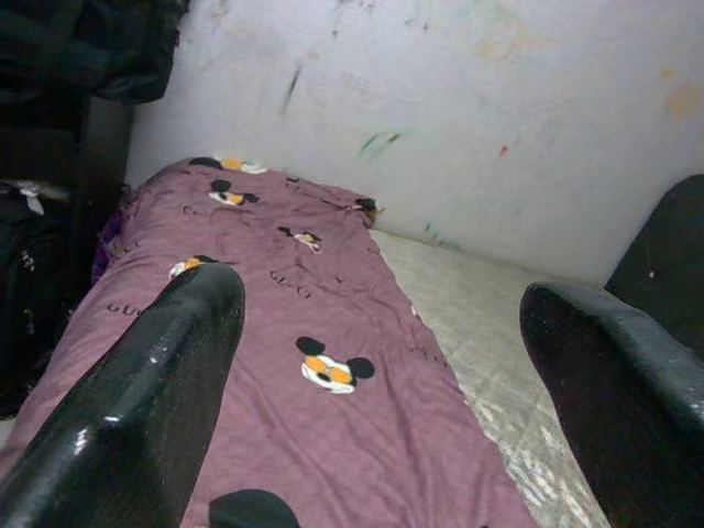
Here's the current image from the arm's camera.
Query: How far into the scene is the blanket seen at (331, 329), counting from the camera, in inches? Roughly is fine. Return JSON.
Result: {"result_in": 34}
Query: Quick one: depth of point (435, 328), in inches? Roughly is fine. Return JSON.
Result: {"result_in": 41}
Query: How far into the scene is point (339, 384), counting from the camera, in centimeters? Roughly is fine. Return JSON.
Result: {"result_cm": 72}
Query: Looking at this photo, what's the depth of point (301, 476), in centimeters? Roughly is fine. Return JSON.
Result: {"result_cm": 54}
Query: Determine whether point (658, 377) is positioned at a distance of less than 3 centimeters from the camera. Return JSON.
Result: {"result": false}
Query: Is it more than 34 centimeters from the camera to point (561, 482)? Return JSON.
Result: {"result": true}
